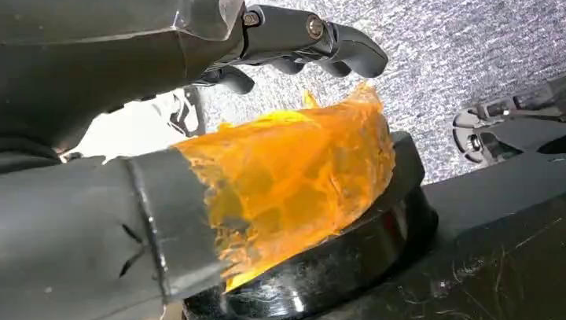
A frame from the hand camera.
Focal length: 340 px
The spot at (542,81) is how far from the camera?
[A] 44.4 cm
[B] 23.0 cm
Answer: [A]
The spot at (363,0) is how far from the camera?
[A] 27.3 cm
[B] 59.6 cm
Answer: [B]
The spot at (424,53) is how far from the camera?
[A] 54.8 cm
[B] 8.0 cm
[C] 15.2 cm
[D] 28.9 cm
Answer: [A]
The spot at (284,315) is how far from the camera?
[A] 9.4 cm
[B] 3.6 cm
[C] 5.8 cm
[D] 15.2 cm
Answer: [A]
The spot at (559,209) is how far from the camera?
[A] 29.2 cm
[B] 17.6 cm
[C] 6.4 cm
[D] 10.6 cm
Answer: [D]
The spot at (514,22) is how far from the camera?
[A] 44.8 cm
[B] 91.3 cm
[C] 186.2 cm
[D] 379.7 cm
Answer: [A]
